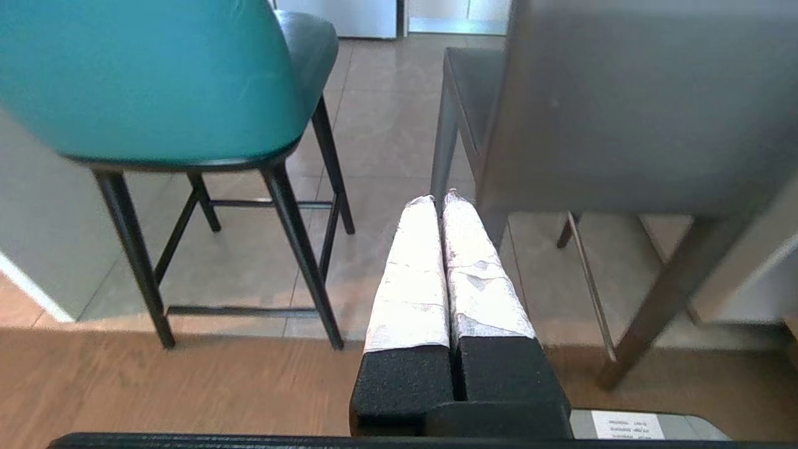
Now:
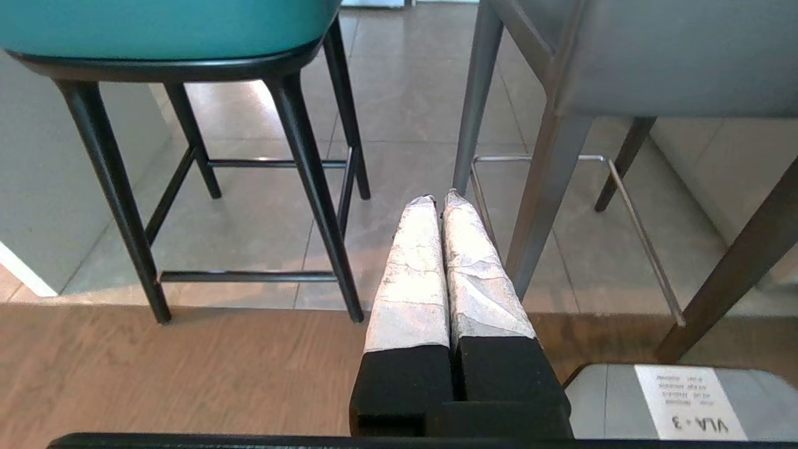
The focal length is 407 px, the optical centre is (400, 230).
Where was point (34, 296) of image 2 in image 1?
[55, 322]
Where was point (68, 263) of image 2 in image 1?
[85, 293]
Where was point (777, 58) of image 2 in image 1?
[638, 180]
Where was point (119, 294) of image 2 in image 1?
[129, 321]
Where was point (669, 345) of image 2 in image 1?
[608, 374]
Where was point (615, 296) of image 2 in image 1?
[567, 328]
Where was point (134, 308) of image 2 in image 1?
[142, 335]
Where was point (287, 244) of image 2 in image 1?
[279, 276]
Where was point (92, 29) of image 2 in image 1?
[125, 153]
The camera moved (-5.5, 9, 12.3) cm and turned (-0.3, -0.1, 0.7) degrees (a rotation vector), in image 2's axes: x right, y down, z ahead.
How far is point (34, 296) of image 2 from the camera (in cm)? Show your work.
In image 1: (55, 322)
Lens distortion: small
With the camera's turn undone = (55, 322) rotated by (0.3, 0.1, -0.7) degrees = (58, 324)
Shift in y = 324 - 296 = 28 px
Pixels from centre = 324 - 230 = 94 px
Depth = (focal length * move down - pixels from centre * move ahead) / shift = (407 * 9 - 94 * 12.3) / 28 = (3663 - 1156.2) / 28 = 2506.8 / 28 = 89.5 cm
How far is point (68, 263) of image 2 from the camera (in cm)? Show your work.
In image 1: (85, 293)
Lens distortion: small
With the camera's turn undone = (85, 293) rotated by (0.3, 0.1, -0.7) degrees = (87, 295)
Shift in y = 295 - 263 = 32 px
Pixels from centre = 295 - 230 = 65 px
Depth = (focal length * move down - pixels from centre * move ahead) / shift = (407 * 9 - 65 * 12.3) / 32 = (3663 - 799.5) / 32 = 2863.5 / 32 = 89.5 cm
